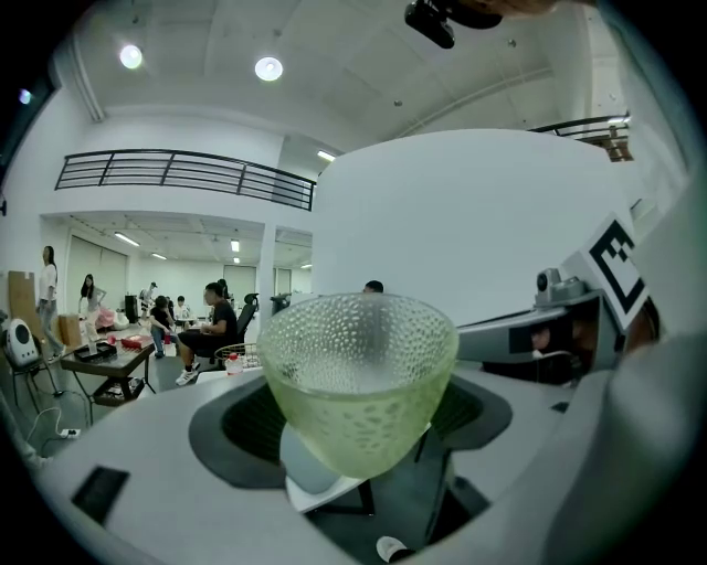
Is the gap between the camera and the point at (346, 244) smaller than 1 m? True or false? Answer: false
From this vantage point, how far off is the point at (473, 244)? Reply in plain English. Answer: That's 1.08 m.
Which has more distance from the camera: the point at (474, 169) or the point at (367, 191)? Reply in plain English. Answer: The point at (367, 191), by depth.
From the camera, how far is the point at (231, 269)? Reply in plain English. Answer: It's 5.41 m away.
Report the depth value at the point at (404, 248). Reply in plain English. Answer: Roughly 1.56 m.
